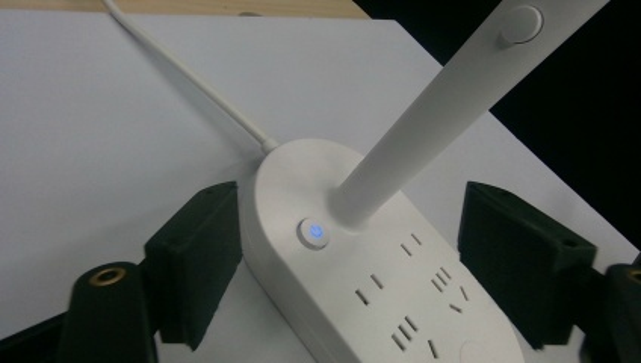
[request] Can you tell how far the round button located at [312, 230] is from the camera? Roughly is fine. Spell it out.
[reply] fifteen centimetres
